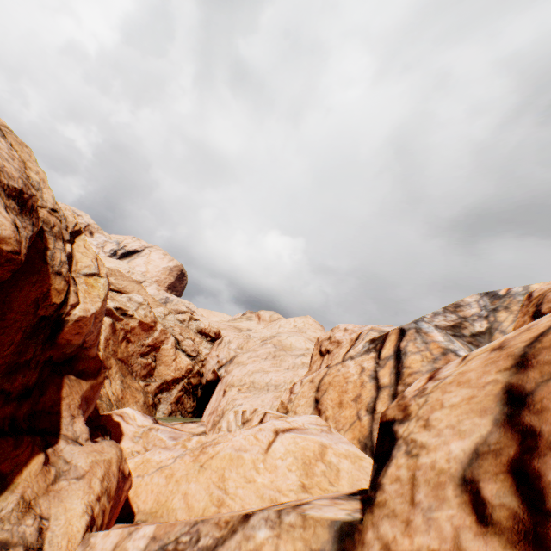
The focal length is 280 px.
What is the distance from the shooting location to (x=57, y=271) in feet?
30.1

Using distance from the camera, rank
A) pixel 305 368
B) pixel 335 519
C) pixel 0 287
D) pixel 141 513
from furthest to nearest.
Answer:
pixel 305 368 → pixel 141 513 → pixel 0 287 → pixel 335 519

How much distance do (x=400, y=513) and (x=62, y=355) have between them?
10965 millimetres

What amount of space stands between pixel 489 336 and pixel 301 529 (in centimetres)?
1193

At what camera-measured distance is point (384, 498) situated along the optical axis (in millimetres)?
4488

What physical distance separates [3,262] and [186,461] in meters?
10.5

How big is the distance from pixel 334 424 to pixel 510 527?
11.3m

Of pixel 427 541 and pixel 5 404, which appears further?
pixel 5 404

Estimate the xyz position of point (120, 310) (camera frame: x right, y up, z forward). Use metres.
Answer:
(-13.67, -3.07, 24.23)

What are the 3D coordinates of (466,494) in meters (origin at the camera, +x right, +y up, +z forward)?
(2.40, -2.76, 3.46)

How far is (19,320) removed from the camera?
7672 mm

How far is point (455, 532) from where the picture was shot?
10.7ft

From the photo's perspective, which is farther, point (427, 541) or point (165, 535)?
point (165, 535)

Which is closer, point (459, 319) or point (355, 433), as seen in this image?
point (355, 433)

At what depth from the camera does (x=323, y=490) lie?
31.1ft

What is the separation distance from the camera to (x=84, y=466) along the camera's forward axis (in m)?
7.93

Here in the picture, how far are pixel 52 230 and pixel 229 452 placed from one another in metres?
11.0

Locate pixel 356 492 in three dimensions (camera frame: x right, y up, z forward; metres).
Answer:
(1.94, -5.16, 6.57)

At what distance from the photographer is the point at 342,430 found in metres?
12.6

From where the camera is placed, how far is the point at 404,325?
45.0 ft

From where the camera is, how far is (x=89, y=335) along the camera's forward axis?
10797mm

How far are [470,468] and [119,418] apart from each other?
1958 cm

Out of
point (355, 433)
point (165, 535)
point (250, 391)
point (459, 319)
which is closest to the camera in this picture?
point (165, 535)
